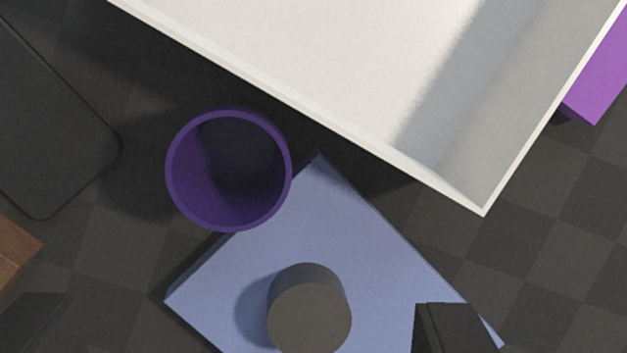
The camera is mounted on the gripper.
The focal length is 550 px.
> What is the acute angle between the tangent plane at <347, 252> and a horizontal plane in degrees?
0
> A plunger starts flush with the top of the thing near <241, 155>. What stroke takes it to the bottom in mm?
65
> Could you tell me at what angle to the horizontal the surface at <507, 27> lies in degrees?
0
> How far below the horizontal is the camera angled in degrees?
75
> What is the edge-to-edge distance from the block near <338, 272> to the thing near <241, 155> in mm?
6
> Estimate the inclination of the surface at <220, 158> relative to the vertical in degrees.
90
